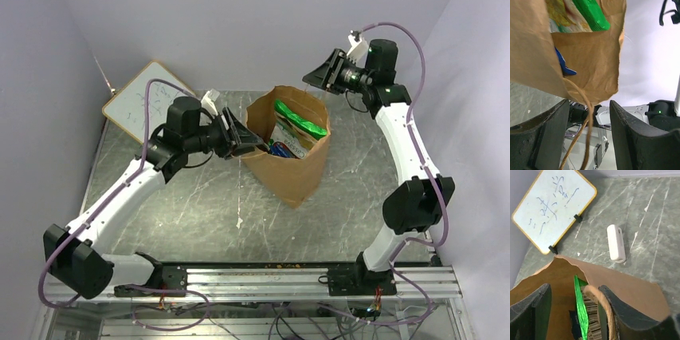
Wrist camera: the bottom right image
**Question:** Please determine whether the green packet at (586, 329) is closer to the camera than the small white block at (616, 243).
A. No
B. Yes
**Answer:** B. Yes

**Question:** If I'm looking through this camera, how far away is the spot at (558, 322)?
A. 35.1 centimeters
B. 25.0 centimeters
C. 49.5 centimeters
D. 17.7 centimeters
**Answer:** A. 35.1 centimeters

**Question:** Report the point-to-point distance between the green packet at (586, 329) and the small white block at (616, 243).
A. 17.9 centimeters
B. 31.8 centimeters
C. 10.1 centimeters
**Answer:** B. 31.8 centimeters

